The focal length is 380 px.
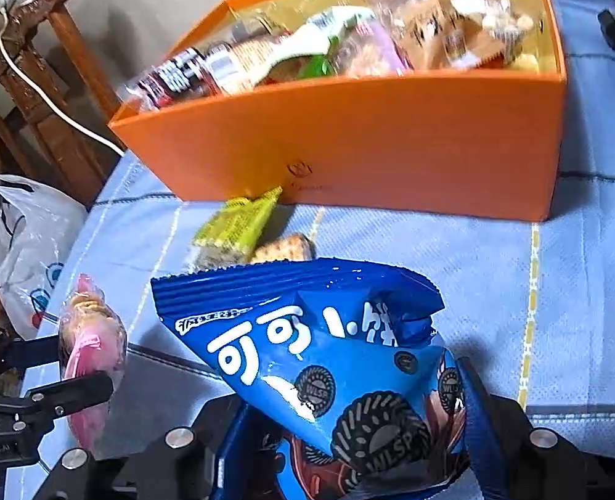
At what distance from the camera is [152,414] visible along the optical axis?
264mm

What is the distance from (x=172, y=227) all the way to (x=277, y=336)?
308mm

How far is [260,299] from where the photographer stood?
93 millimetres

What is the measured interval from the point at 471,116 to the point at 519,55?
106 mm

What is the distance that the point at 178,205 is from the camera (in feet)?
1.234

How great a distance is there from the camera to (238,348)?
0.283ft

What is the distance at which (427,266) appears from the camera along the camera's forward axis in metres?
0.234

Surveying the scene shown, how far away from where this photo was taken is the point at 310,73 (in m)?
0.230

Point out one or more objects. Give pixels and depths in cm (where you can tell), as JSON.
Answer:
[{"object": "orange box", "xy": [362, 143], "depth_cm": 21.3}, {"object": "white plastic bag", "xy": [23, 230]}, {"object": "blue cookie bag", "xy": [331, 372], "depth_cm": 8.0}, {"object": "wooden chair", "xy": [81, 58], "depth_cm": 46.1}]

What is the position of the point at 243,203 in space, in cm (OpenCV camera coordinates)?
(-5.4, -3.9, 31.7)

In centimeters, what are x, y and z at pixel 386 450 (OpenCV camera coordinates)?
(1.6, 4.2, 7.1)

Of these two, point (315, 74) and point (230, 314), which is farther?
point (315, 74)

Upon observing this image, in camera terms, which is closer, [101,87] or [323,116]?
[323,116]

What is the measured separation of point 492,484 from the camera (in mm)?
62

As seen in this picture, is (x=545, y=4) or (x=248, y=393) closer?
(x=248, y=393)

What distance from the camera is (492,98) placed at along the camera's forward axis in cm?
14.9

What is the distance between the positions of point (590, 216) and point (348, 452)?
0.750 ft

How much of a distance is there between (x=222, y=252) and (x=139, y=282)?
0.128 meters
